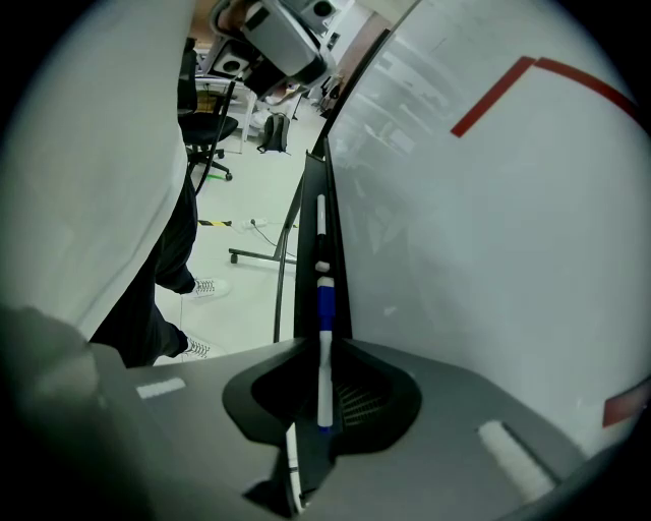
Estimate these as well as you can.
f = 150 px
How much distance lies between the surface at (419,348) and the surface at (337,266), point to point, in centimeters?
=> roughly 10.1 centimeters
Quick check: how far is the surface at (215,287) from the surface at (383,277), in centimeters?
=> roughly 89.3 centimeters
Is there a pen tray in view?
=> yes
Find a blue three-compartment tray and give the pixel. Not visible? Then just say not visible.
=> not visible
